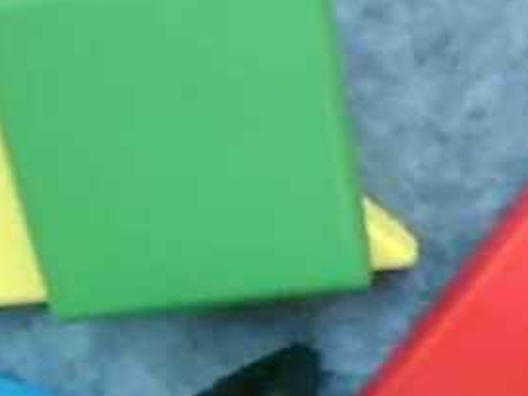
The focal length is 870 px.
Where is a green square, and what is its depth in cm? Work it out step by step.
Position in the image: (171, 97)
Edges: (12, 166), (346, 113)
Size in pixels = sqrt((346 - 12)^2 + (166 - 113)^2) = 338 px
True size: about 3.3 cm
Distance from the camera = focal length * true size / size in pixels = 870 * 3.3 / 338 = 8.5 cm
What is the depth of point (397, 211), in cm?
10.2
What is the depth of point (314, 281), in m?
0.088
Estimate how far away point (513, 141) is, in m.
0.099
